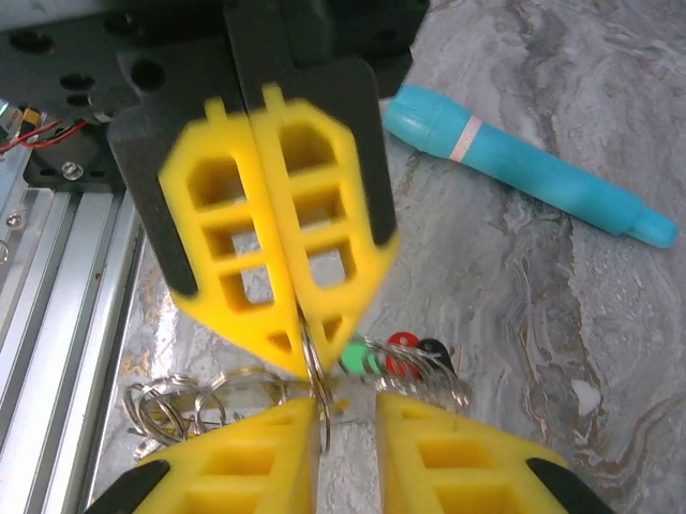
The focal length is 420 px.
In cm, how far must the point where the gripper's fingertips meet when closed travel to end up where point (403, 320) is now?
18.9

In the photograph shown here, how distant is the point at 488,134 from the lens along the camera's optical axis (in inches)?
12.34

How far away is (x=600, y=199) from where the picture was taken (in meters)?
0.30

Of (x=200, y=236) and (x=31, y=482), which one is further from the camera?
(x=31, y=482)

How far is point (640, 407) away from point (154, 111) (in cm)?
31.5

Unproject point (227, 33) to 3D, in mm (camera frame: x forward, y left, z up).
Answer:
(79, 22, 43)

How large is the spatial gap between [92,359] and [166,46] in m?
0.23

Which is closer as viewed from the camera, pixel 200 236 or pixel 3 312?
pixel 200 236

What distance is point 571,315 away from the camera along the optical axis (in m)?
0.29

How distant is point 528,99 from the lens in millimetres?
389

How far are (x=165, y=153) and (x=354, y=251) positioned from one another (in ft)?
0.14

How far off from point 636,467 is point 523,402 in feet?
0.24

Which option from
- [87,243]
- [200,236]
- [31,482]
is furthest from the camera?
[87,243]

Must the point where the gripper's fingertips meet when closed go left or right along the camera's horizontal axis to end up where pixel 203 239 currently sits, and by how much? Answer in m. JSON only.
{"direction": "left", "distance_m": 0.029}

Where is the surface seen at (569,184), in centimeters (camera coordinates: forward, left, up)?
(30.7, -16.6, 5.4)

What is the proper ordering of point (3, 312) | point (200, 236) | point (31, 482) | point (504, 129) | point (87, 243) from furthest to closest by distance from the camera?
point (504, 129), point (87, 243), point (3, 312), point (31, 482), point (200, 236)

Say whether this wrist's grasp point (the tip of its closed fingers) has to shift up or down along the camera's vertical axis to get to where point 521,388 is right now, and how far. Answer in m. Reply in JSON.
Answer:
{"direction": "down", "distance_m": 0.047}

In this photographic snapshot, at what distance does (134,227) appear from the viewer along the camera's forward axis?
11.70 inches

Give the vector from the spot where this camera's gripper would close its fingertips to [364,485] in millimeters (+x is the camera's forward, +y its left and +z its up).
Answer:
(138, -10, -92)

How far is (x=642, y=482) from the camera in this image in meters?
0.24

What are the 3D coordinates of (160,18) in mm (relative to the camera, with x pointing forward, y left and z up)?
(75, 33, 43)

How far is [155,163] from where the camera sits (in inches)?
3.09

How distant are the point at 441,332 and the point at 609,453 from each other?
12.1 centimetres

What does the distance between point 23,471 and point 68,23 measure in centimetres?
25.0

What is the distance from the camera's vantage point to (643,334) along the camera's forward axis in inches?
11.31

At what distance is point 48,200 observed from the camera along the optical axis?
299mm

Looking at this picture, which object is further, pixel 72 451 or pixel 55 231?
pixel 55 231
